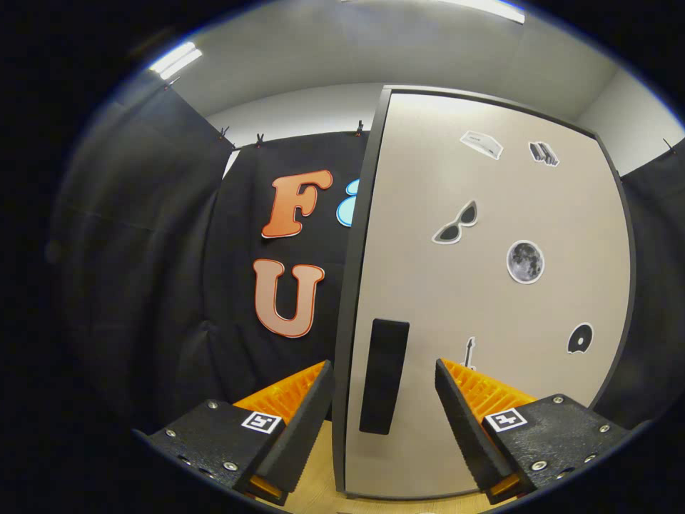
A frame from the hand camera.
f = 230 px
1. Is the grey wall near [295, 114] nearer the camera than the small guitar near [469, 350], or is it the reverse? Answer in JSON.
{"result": "small guitar"}
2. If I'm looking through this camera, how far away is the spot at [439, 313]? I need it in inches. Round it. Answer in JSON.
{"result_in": 7}
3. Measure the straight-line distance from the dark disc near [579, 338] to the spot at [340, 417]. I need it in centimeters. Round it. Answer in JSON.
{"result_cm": 27}
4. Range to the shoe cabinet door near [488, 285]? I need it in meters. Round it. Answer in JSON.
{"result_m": 0.17}
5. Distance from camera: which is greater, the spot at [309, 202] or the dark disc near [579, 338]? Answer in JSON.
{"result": "spot at [309, 202]"}
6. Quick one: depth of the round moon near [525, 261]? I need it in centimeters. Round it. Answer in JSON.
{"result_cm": 16}
